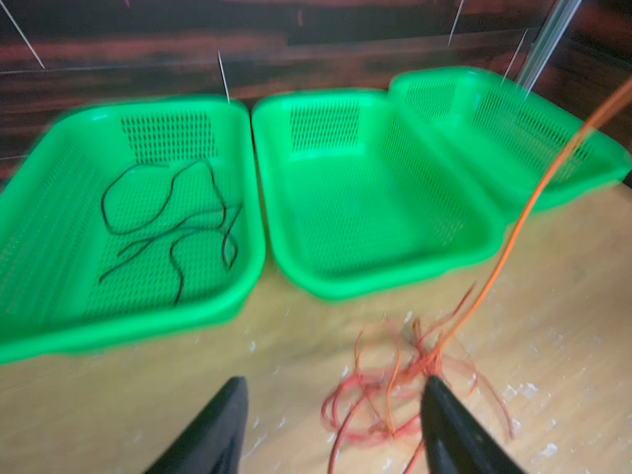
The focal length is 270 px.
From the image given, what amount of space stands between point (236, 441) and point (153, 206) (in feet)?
1.403

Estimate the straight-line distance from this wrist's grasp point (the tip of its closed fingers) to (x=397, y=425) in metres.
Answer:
0.224

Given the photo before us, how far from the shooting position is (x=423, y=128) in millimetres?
435

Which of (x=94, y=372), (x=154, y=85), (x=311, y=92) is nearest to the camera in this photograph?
(x=94, y=372)

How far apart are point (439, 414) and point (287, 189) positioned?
42.3 centimetres

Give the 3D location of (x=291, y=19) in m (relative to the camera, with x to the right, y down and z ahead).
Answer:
(-0.038, -0.324, 0.432)

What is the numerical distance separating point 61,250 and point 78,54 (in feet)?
0.835

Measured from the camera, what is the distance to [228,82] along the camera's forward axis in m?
0.468

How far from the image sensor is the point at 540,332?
12.60 inches

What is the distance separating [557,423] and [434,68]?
610 mm

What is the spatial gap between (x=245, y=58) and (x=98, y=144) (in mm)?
262

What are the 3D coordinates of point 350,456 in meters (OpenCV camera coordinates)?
(0.033, 0.194, 0.247)

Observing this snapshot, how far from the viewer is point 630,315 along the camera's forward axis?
0.335 metres

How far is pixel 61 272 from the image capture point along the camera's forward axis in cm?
33.9

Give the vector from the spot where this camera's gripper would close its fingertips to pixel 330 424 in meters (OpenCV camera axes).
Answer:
(0.010, 0.123, 0.170)

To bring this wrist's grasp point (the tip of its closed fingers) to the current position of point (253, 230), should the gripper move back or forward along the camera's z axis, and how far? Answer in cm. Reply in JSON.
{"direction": "forward", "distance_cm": 19.3}

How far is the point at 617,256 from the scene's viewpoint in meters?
0.396

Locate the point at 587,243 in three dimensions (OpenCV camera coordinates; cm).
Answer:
(45.0, 0.9, 41.2)

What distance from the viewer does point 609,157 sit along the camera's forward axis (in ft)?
1.312

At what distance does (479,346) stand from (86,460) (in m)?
0.414

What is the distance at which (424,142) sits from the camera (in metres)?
0.406

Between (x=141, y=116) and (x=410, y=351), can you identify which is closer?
(x=410, y=351)

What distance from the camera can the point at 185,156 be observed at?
19.34 inches

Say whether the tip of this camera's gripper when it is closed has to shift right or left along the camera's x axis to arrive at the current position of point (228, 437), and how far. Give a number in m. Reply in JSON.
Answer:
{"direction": "left", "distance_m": 0.032}

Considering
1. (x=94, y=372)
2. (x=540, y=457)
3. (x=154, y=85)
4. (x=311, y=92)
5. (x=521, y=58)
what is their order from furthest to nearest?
(x=521, y=58)
(x=311, y=92)
(x=154, y=85)
(x=94, y=372)
(x=540, y=457)

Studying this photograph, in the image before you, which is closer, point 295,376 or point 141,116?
point 295,376
